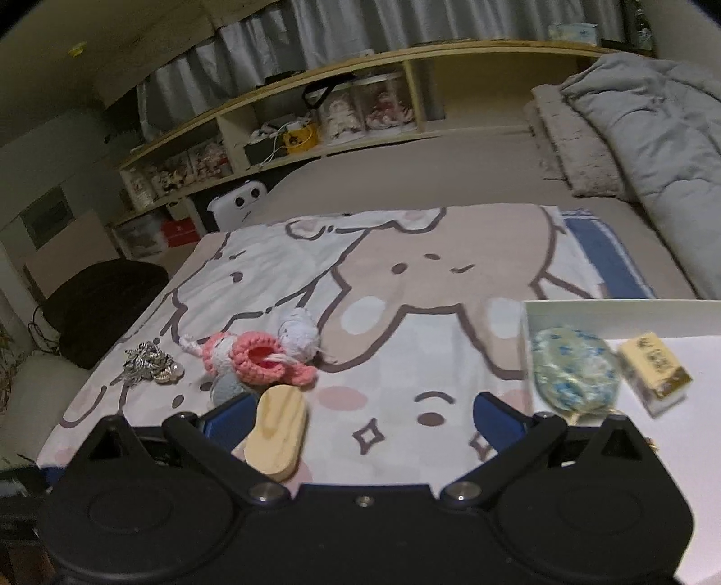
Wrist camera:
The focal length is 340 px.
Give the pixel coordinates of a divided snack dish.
This photo doesn't show any divided snack dish.
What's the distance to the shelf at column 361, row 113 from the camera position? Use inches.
40.9 inches
